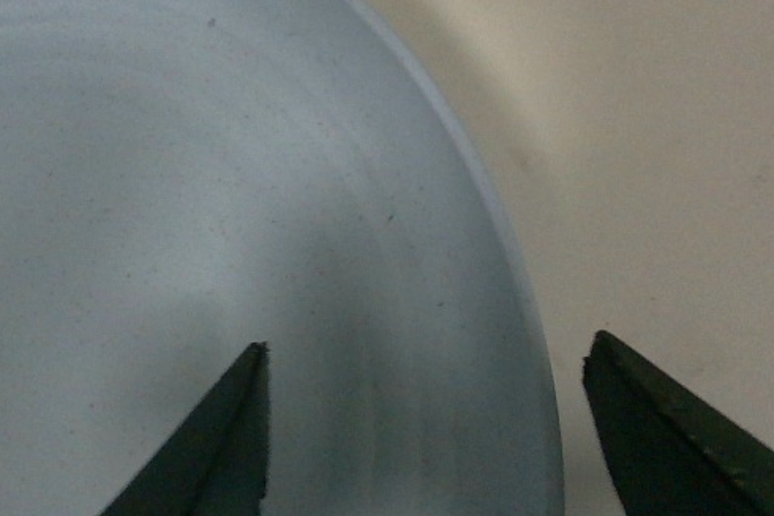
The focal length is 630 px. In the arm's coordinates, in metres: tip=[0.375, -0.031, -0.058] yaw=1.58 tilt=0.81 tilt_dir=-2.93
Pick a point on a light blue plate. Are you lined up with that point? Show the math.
Light blue plate: at (142, 147)
Going straight down, the gripper lands at: (405, 353)
Offset right in the picture ≈ -0.056 m
Offset up in the picture ≈ 0.042 m
Picture right, in the arm's axes = (cos(yaw), sin(yaw)) = (cos(1.58), sin(1.58)) = (-0.009, 1.000)
Picture up, in the arm's axes = (-sin(yaw), cos(yaw)) = (-1.000, -0.009)
Move = offset right × picture right + offset up × picture up = -0.056 × (-0.009, 1.000) + 0.042 × (-1.000, -0.009) = (-0.041, -0.056) m
Target = tip + move = (0.375, -0.031) + (-0.041, -0.056) = (0.334, -0.087) m
Distance to move = √((-0.041)² + (-0.056)²) = 0.069 m
Lined up (within 0.02 m)? 0.069 ≥ 0.02, so no
